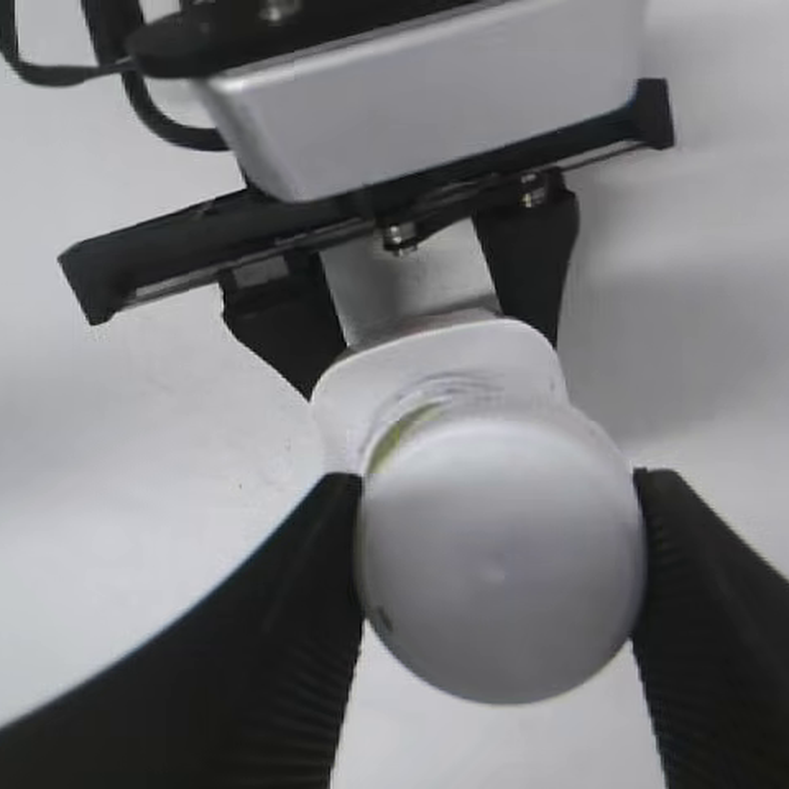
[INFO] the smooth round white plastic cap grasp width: 4 cm
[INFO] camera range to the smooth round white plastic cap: 11 cm
